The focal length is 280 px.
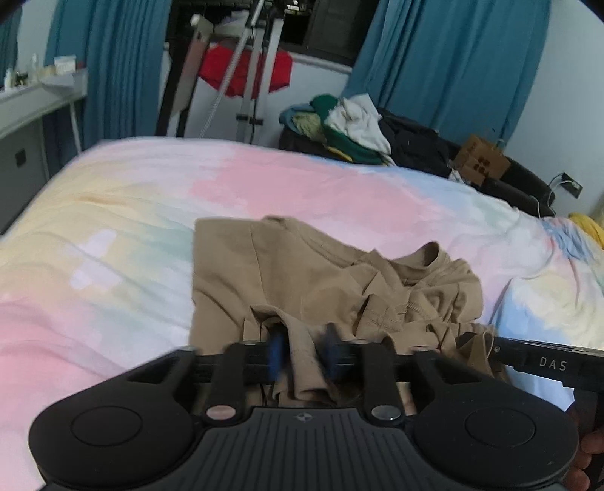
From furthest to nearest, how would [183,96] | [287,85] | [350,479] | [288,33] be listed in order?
[288,33]
[287,85]
[183,96]
[350,479]

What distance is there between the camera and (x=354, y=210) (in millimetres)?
377

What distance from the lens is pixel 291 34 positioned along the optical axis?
1.28 metres

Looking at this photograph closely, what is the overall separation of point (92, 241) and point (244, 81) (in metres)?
1.06

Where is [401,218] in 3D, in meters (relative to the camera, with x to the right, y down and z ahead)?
(0.143, -0.067, 0.397)

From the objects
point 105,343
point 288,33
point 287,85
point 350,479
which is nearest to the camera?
point 350,479

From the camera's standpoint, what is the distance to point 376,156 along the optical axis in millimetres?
1095

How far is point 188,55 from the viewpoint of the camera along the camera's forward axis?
59.1cm

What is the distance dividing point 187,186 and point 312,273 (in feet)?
0.67

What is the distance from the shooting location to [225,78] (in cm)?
81.0

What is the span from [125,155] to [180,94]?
57.6 cm

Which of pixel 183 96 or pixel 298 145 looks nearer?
pixel 183 96

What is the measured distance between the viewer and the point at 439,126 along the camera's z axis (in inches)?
58.64

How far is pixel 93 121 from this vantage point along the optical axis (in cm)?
111.0

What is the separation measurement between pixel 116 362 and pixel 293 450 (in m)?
0.15

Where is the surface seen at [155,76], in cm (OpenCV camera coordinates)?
(-80.8, -100.6, 110.5)

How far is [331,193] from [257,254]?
0.24 metres

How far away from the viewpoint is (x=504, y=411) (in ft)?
0.17

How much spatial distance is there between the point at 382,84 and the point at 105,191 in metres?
1.56

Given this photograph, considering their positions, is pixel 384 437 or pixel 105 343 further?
pixel 105 343

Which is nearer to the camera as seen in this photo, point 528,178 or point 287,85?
point 287,85

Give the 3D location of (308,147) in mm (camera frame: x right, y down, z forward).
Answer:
(15, -499, 1144)

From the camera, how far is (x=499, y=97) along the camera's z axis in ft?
4.39
